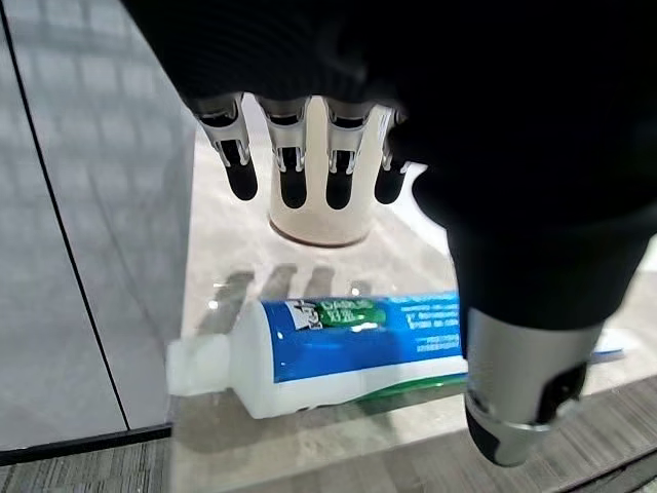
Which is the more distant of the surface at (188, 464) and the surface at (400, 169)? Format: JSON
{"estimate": "surface at (400, 169)"}
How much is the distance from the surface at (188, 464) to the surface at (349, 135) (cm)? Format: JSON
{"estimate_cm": 14.4}
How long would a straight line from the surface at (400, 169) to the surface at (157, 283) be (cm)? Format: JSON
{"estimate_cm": 55.1}
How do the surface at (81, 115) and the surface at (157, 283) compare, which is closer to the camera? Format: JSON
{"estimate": "surface at (81, 115)"}
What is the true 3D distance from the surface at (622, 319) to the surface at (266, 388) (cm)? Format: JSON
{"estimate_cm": 25.0}
